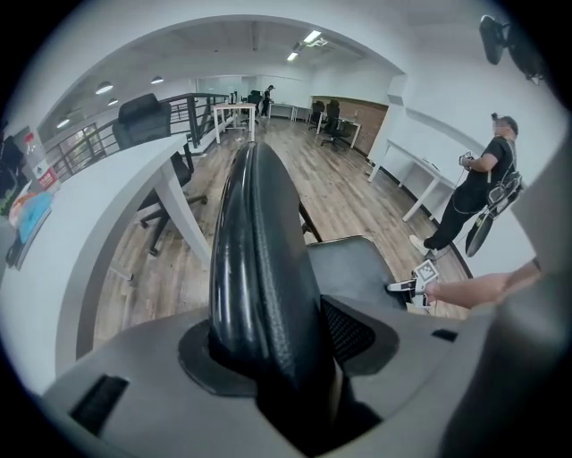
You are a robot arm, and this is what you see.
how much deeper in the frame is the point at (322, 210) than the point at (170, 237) About 45 centimetres
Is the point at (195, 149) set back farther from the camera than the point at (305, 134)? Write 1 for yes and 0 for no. 0
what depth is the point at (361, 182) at About 197 centimetres
